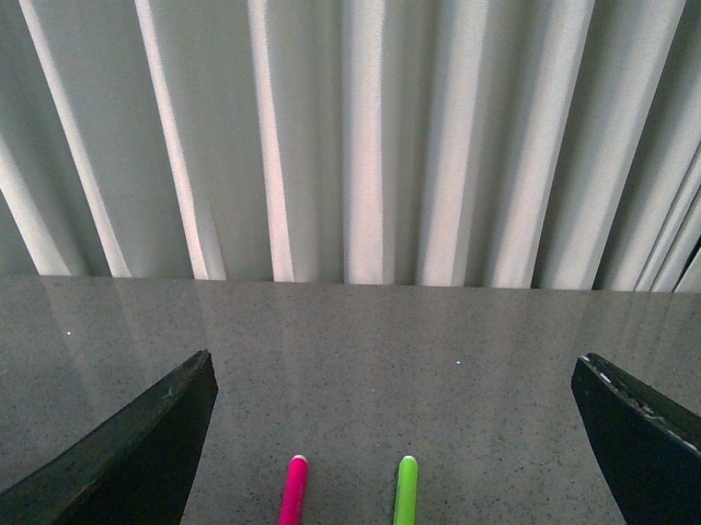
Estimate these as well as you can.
**Question:** Suppose someone rolled the green marker located at (405, 503) directly at the pink pen located at (292, 497). Would it head toward the left or right of the photo?
**Answer:** left

**Question:** Panning a tight window horizontally from the pink pen located at (292, 497) toward the green marker located at (405, 503): is that a pan to the left or right?
**Answer:** right

